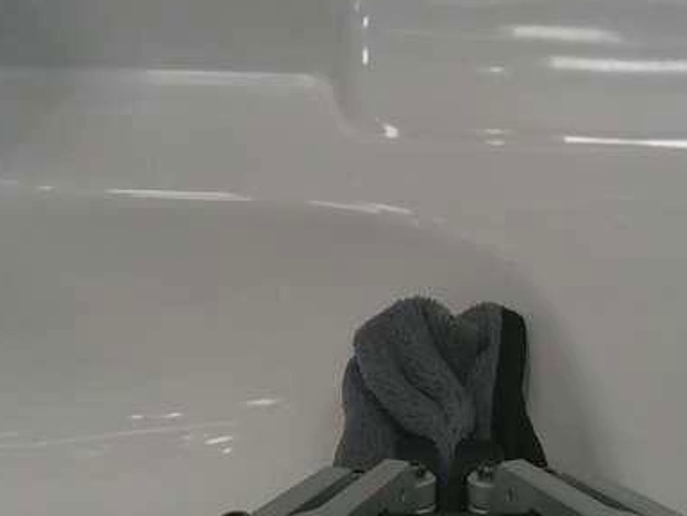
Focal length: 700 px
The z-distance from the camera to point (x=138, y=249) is 28 cm.
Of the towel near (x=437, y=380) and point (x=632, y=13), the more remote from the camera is point (x=632, y=13).
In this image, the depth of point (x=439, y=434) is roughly 19 cm.
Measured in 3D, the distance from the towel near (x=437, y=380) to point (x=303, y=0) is 19 cm.
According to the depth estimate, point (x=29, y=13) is 33 cm from the camera.
